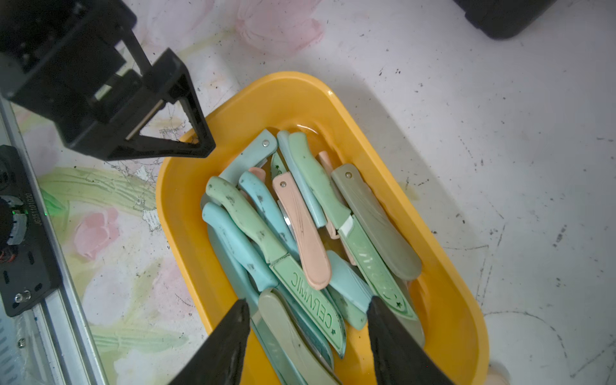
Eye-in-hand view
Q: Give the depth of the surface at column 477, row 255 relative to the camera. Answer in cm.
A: Roughly 19 cm.
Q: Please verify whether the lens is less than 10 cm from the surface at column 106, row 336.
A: No.
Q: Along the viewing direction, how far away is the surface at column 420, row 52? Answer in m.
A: Roughly 0.22 m.
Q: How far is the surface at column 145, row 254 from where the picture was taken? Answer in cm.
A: Roughly 24 cm.
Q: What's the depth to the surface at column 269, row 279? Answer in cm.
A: Roughly 18 cm.
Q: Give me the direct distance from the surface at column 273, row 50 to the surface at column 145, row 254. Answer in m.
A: Roughly 0.26 m.
